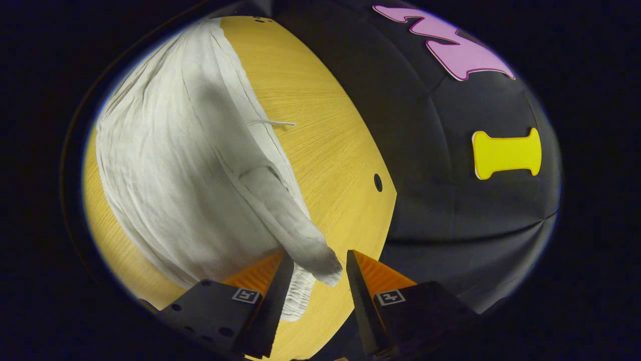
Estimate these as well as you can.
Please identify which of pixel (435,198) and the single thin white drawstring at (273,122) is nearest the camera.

The single thin white drawstring at (273,122)

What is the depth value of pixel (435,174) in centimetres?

Around 42.4 centimetres

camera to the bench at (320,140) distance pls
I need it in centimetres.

Around 27.6 centimetres

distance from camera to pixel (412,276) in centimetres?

Around 45.9 centimetres

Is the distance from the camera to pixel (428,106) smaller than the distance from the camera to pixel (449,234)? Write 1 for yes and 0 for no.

1

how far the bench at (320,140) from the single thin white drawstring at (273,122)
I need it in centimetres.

Around 10.3 centimetres

